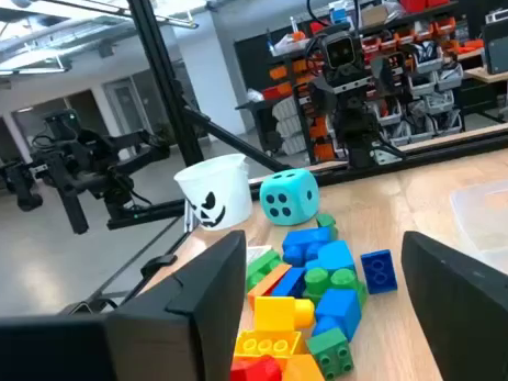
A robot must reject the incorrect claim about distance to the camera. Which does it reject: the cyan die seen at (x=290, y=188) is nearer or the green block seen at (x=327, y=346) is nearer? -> The cyan die is nearer.
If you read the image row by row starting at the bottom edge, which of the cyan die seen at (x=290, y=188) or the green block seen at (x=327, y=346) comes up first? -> The green block.
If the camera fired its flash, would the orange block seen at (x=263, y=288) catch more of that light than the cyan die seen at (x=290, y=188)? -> Yes.
